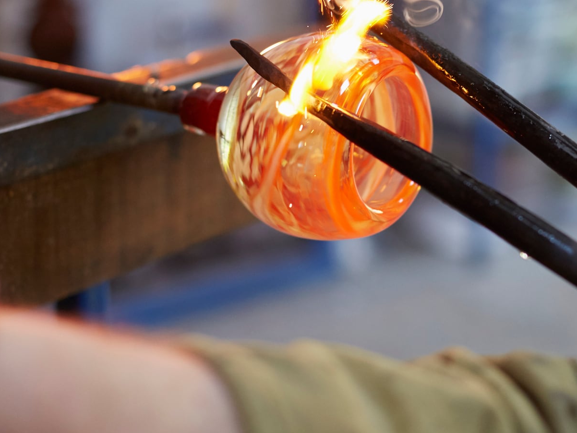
Ranking point (345,3) and point (134,167) by depth, the farther comes out as point (134,167).
The estimated depth of the flame at (343,30) from the camera is 64.1 cm.
In this photo, of the molten glass ball at (318,155) and point (91,379), the one closer to the camera is point (91,379).
In camera coordinates, point (280,112) has a depth of 61.0 cm.
A straight line from point (345,3) to the molten glass ball at (318,155) would be 9.0 cm long.
Between the flame at (343,30) and point (280,112), the distance is 5.7 cm.
The estimated distance from point (134,167) to point (91,379) is 30.7 cm.
